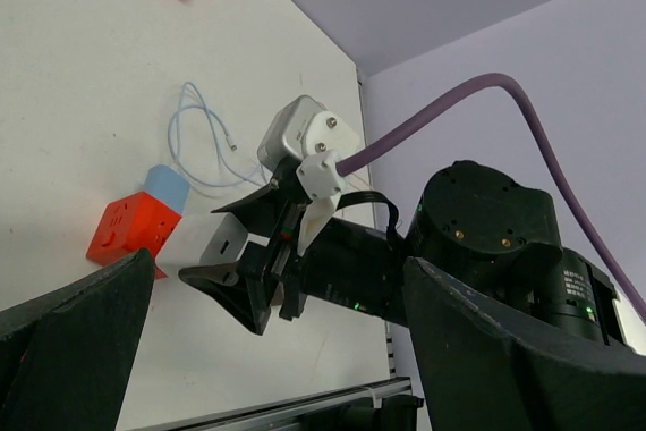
To get closer to the white plug, which way should the gripper slide sideways in the camera's view, left or right?
[A] left [B] right
-> [A]
If the goal is to get the white plug farther from the photo's vertical midline, should I tap its right or left side?
[A] right [B] left
-> [A]
